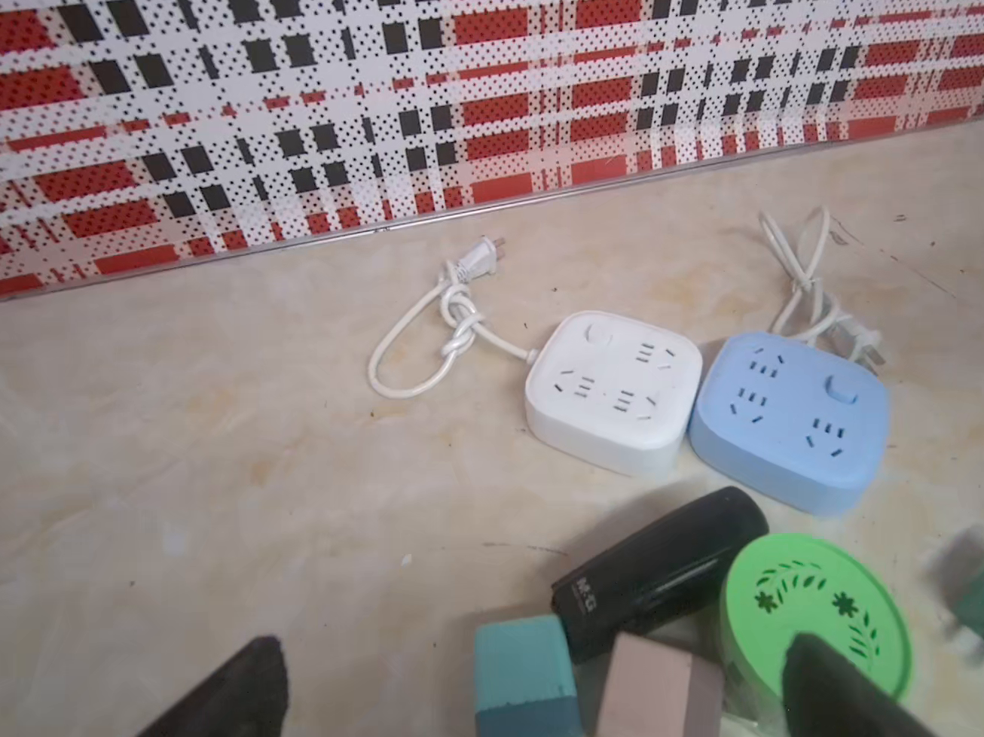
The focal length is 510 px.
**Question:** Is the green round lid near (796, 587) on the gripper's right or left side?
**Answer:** Right

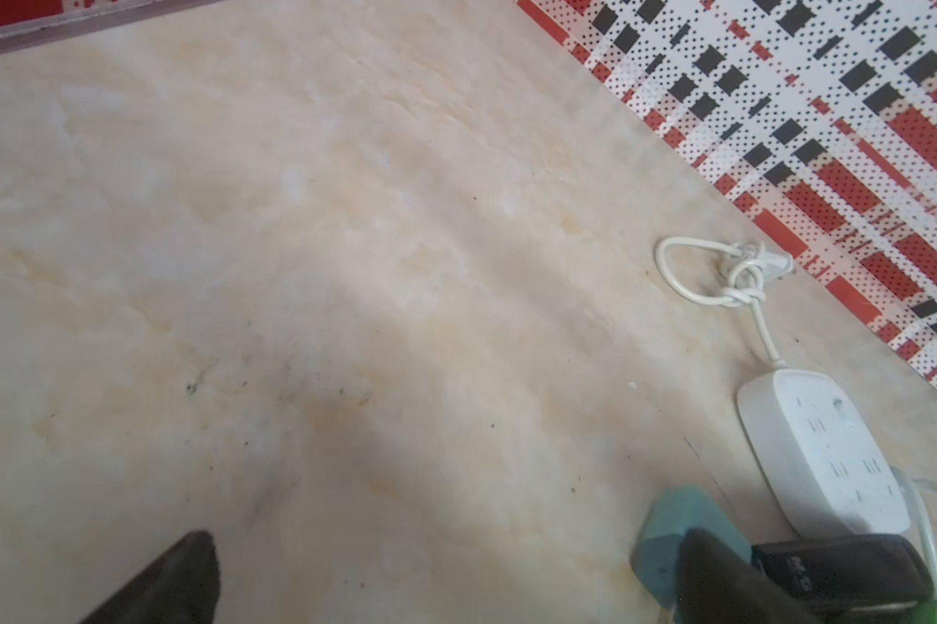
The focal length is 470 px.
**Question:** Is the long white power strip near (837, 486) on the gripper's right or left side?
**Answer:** Right

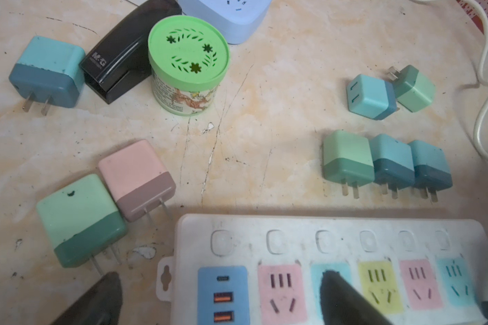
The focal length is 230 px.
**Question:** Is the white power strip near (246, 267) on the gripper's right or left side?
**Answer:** Right

